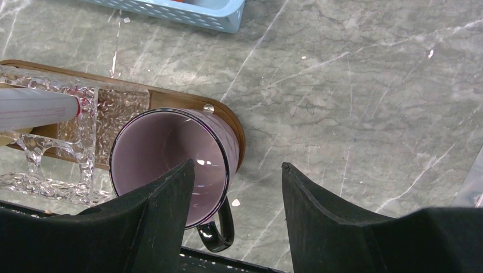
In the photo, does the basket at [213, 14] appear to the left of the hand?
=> Yep.
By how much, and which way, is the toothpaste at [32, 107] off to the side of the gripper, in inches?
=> Left: 6.3 inches.
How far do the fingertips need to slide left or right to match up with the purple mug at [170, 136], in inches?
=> Left: 2.6 inches.
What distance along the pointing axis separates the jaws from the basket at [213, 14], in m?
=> 0.109 metres.
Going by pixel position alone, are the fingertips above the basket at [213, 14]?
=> Nope.
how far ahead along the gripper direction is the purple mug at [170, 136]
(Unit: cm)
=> 6.9 centimetres.
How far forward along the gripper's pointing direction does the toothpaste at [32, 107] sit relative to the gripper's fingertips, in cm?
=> 5.5 centimetres.
